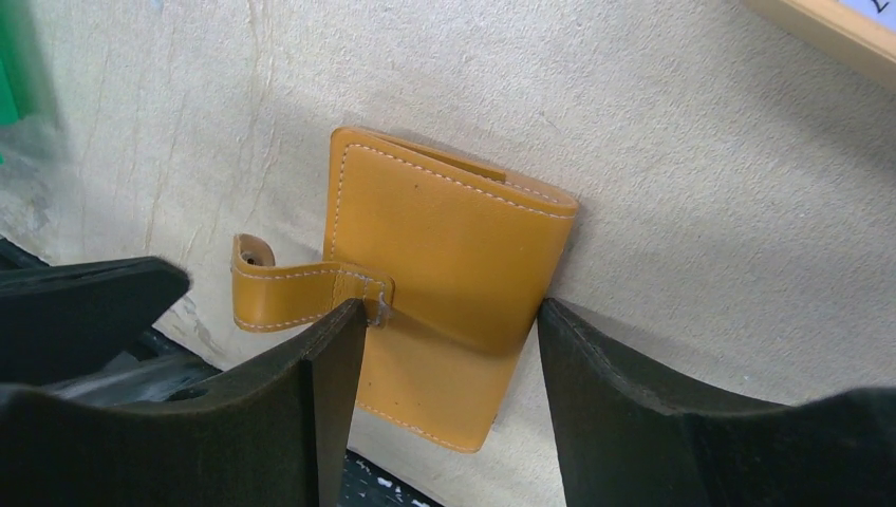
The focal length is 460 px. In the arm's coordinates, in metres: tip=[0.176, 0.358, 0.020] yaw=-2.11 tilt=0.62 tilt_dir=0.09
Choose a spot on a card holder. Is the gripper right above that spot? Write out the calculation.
Card holder: pixel (449, 227)
Going straight down, the gripper lands at: (451, 307)
Gap right in the image ~ 0.002 m
Gap up in the image ~ 0.030 m
Image right, in the arm's axes = (cos(yaw), sin(yaw)) = (cos(-2.11), sin(-2.11)) = (-0.513, -0.858)
Image up, in the arm's axes = (-sin(yaw), cos(yaw)) = (0.858, -0.513)
Move = gap right * image right + gap up * image up = 0.002 * (-0.513, -0.858) + 0.030 * (0.858, -0.513) = (0.025, -0.017) m
New position = tip + move = (0.176, 0.358) + (0.025, -0.017) = (0.201, 0.341) m
Distance to move = sqrt(0.025**2 + (-0.017)**2) = 0.030 m
Lined up (within 0.02 m)? 0.030 >= 0.02, so no
